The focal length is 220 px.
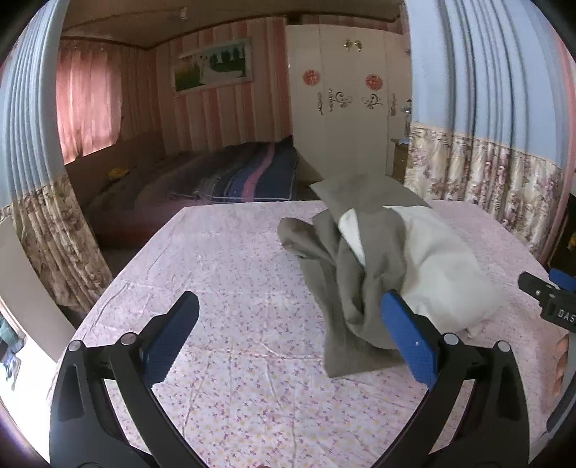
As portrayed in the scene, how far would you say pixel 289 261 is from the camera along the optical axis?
0.413 m

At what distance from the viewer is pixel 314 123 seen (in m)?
2.465

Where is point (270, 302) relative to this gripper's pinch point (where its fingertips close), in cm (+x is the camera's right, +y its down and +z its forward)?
(-2.7, 7.5, 19.8)

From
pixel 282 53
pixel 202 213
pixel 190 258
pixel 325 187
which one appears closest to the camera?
pixel 325 187

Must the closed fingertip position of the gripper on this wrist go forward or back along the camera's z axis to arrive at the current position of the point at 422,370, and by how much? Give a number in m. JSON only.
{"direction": "back", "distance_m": 0.073}

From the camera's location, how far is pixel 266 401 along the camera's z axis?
0.190 metres

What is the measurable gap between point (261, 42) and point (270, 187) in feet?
8.543

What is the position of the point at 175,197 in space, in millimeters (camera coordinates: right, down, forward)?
(-827, -240, 1478)

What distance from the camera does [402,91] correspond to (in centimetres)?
213.4

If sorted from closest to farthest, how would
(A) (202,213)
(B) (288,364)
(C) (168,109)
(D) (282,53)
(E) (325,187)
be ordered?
(B) (288,364)
(E) (325,187)
(A) (202,213)
(D) (282,53)
(C) (168,109)

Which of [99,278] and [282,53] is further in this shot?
[282,53]

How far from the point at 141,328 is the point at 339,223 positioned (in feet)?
1.164

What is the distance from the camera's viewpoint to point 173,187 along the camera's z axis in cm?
156.7

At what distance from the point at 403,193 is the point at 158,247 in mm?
554

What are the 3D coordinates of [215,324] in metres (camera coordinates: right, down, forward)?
(-0.105, 0.137, 0.290)

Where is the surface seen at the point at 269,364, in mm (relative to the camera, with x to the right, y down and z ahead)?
(-23, 163, 234)

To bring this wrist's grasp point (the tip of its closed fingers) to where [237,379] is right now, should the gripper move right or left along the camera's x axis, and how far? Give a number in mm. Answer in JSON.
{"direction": "left", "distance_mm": 59}

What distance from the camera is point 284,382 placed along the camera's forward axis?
8.33 inches

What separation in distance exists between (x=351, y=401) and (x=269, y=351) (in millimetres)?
120

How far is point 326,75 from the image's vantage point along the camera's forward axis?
2145 millimetres

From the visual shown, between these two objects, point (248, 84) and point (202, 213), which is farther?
point (248, 84)

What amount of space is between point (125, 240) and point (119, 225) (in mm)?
173

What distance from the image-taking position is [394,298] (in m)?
0.095

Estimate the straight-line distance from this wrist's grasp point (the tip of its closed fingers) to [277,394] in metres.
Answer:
0.163

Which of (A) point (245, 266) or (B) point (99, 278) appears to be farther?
(B) point (99, 278)

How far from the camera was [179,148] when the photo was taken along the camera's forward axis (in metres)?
3.229

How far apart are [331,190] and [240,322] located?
0.252 m
